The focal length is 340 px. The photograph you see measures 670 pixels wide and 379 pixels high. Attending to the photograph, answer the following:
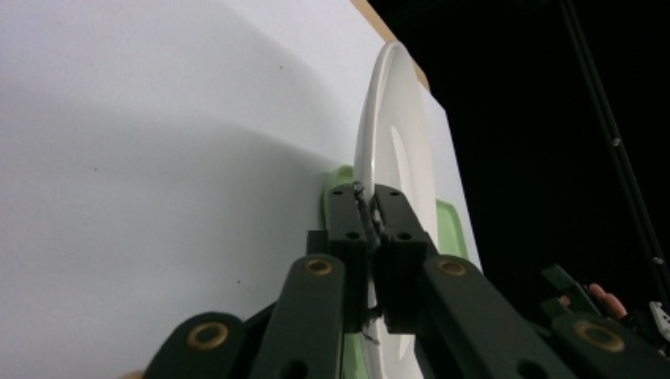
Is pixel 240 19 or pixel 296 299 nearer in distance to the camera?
pixel 296 299

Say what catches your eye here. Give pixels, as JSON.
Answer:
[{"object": "plate", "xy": [395, 142]}]

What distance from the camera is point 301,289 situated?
6.4 centimetres

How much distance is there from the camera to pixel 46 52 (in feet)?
0.404

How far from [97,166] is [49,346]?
0.062 metres

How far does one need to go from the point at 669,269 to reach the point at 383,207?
5.326 feet

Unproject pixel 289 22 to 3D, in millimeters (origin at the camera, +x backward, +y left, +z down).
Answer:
(-272, 35, -133)

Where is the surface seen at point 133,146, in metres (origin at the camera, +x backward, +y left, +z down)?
(-0.142, 0.084, -0.018)

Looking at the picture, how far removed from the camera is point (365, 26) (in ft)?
1.403

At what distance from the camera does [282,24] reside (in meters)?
0.262

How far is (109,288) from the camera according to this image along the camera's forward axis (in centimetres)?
12.3

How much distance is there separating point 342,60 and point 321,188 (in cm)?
15.5

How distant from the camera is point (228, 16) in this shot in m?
0.211

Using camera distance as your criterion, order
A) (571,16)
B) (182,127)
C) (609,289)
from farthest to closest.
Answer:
(571,16), (609,289), (182,127)

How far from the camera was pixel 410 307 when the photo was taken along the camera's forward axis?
0.270ft

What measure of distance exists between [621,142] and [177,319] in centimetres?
174.4

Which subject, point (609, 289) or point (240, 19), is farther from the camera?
point (609, 289)

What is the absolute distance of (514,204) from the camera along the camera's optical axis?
1.500m
